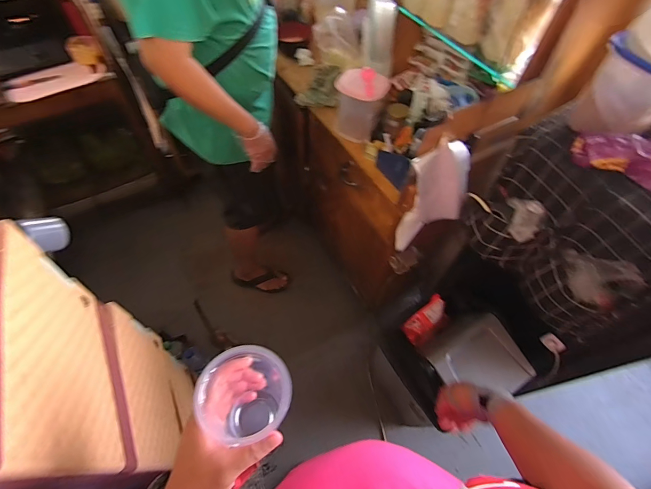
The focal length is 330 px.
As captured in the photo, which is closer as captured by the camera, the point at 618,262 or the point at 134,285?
the point at 618,262

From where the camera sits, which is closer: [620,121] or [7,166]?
[620,121]

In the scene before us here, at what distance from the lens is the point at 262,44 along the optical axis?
3.037ft

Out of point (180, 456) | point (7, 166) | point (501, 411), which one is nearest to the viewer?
point (180, 456)

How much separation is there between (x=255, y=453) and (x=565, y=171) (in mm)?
706

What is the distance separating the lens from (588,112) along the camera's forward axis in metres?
0.642

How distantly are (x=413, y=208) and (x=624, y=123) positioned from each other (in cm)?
42.6

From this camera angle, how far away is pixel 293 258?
167.5 cm

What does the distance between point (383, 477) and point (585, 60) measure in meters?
0.962

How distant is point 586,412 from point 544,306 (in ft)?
3.702

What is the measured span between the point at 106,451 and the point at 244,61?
0.901m

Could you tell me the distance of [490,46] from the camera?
34.89 inches

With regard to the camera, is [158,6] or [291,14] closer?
[158,6]

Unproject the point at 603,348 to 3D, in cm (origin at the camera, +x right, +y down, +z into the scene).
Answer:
(63.7, 23.8, 76.5)

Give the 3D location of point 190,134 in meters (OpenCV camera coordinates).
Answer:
(-0.407, -0.330, 1.007)

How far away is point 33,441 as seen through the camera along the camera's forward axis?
36.7 centimetres

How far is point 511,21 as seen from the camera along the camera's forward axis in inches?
32.01

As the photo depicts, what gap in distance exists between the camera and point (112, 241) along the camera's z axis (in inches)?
76.87

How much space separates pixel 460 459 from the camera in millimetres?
1329

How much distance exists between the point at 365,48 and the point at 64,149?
1580 millimetres

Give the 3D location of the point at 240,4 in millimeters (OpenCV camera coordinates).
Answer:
(-202, -571, 795)

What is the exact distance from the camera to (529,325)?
96.0 centimetres

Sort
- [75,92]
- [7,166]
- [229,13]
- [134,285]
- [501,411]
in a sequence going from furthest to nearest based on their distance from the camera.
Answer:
[134,285]
[7,166]
[75,92]
[229,13]
[501,411]
